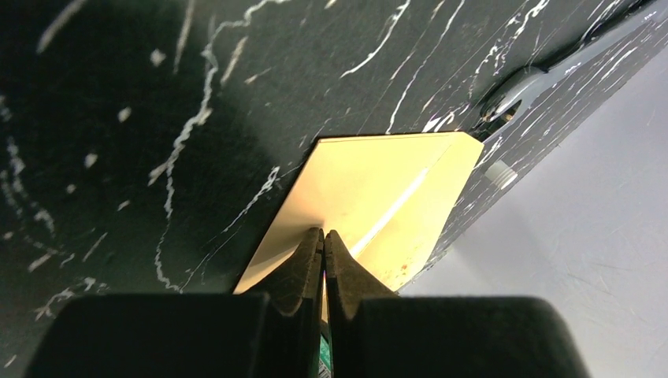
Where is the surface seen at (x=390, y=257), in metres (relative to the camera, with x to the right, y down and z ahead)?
(0.042, 0.043, 0.226)

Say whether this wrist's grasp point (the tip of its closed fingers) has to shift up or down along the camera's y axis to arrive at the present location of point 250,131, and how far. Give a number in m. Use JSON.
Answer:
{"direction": "up", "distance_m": 0.032}

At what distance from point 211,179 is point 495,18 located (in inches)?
4.00

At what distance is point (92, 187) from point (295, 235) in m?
0.08

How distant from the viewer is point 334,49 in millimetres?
75

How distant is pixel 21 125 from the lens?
48 millimetres

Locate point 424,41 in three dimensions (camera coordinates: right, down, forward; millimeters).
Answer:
(27, -42, 94)

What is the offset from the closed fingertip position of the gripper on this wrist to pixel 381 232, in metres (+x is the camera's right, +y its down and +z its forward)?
(0.035, 0.007, 0.060)

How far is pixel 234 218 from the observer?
0.10 metres

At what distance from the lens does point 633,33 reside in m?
0.26

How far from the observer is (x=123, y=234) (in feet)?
0.25

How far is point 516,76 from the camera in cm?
15.9

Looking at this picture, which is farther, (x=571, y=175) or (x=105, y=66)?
(x=571, y=175)

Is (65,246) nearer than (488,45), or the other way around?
(65,246)

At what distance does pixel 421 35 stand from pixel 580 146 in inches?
24.68

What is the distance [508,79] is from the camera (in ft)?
0.53

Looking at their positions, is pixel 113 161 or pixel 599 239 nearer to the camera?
pixel 113 161

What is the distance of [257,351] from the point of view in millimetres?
33

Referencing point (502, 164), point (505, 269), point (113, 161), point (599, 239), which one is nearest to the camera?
point (113, 161)

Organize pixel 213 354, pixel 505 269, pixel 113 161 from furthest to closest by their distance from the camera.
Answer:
1. pixel 505 269
2. pixel 113 161
3. pixel 213 354

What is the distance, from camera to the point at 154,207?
0.08 m

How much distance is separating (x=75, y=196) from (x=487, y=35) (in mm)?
125

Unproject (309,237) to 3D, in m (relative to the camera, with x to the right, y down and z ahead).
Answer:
(-0.007, 0.017, 0.127)

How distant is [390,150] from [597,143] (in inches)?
23.60

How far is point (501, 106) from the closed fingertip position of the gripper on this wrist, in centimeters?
10.3

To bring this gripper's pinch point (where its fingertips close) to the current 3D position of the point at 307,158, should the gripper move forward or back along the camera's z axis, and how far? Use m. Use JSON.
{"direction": "back", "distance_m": 0.047}

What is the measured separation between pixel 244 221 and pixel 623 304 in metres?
0.72
